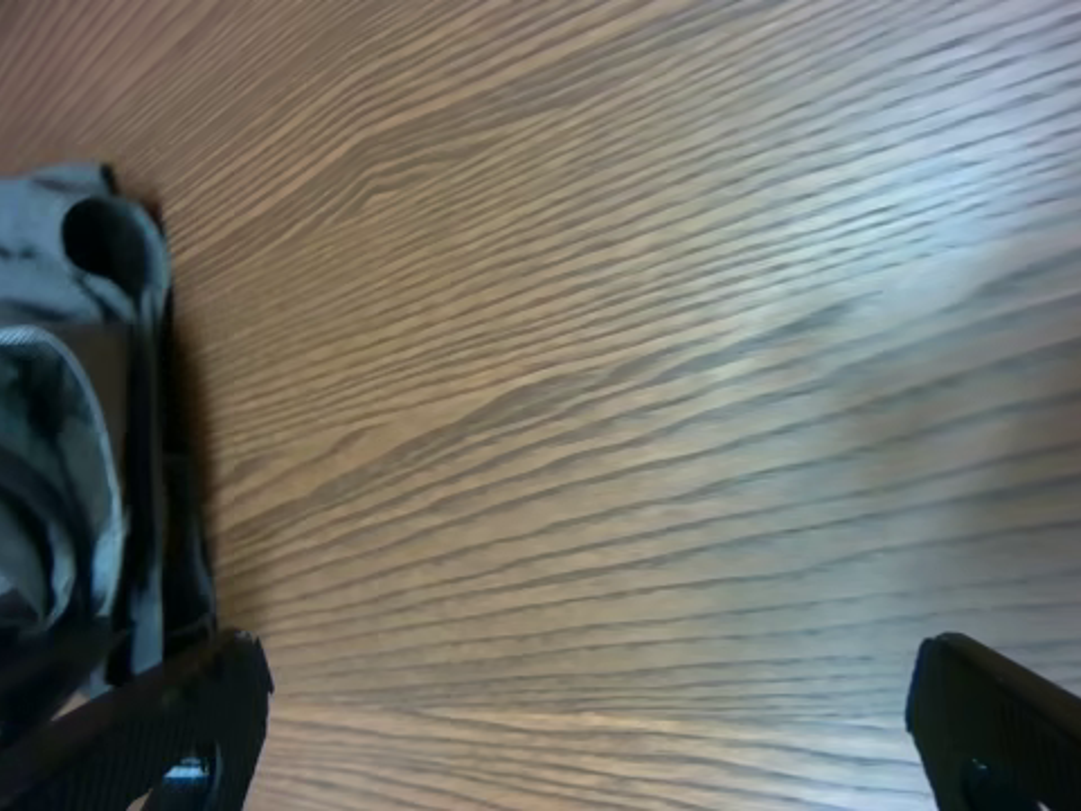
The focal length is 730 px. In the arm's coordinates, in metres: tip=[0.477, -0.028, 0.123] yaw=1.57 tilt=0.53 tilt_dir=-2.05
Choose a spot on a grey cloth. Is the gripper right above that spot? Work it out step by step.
Grey cloth: at (21, 262)
Spot straight below the gripper: (802, 448)
Error right in the image ≈ -0.360 m
Error up in the image ≈ 0.051 m
Image right, in the arm's axes = (cos(yaw), sin(yaw)) = (cos(1.57), sin(1.57)) = (0.001, 1.000)
Image up, in the arm's axes = (-sin(yaw), cos(yaw)) = (-1.000, 0.001)
Move = error right × image right + error up × image up = -0.360 × (0.001, 1.000) + 0.051 × (-1.000, 0.001) = (-0.051, -0.360) m
New position = tip + move = (0.477, -0.028) + (-0.051, -0.360) = (0.426, -0.388) m
Length of the move = √((-0.051)² + (-0.360)²) = 0.364 m
Lined up (within 0.02 m)? 0.364 ≥ 0.02, so no
